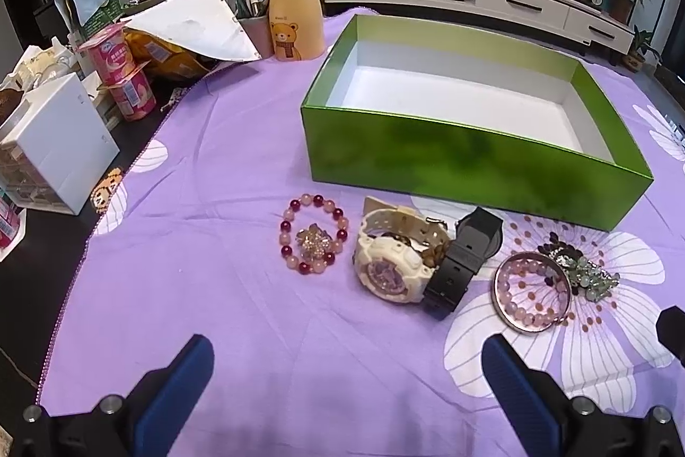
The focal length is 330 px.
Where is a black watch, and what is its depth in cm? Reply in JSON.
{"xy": [477, 242], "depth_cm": 16.8}
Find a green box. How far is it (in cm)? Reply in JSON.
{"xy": [400, 91], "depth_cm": 33.0}
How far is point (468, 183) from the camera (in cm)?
22.6
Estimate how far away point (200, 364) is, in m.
0.09
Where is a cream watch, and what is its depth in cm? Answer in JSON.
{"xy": [392, 268], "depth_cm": 18.1}
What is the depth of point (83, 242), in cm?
23.8
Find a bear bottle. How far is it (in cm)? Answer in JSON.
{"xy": [294, 2], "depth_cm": 31.4}
